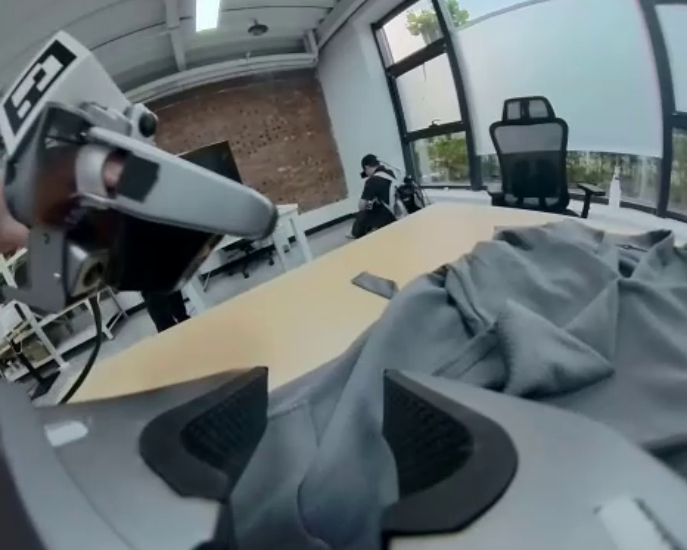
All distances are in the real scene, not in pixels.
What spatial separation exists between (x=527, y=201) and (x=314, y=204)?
8.970 feet

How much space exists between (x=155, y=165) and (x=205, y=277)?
307.6cm

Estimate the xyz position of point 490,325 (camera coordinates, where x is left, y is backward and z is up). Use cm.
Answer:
(-13.0, -17.7, -4.5)

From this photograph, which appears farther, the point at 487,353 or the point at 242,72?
the point at 242,72

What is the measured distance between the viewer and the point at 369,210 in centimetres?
217.4

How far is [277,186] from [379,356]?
3.196 m

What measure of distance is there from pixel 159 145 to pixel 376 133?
272.6 centimetres

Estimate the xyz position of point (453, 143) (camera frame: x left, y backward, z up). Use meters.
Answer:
(-1.180, -2.012, 1.367)

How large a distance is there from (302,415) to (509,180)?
5.426 ft

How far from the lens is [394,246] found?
41.5 centimetres

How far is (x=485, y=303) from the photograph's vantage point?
0.657 ft

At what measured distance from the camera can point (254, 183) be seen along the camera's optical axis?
107.97 inches

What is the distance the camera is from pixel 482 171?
190.0 cm

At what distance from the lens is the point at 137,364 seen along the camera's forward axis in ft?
0.863

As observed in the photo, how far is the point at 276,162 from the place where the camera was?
2.804 metres

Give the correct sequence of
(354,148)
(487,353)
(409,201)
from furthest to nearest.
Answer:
(354,148)
(409,201)
(487,353)

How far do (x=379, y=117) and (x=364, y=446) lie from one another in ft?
9.609

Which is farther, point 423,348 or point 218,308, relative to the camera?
point 218,308

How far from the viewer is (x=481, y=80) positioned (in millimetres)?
1400

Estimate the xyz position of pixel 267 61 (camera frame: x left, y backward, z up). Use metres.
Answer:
(0.906, -1.973, 2.654)

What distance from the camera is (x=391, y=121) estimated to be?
2.318 meters

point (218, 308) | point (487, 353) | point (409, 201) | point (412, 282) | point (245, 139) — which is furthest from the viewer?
point (245, 139)
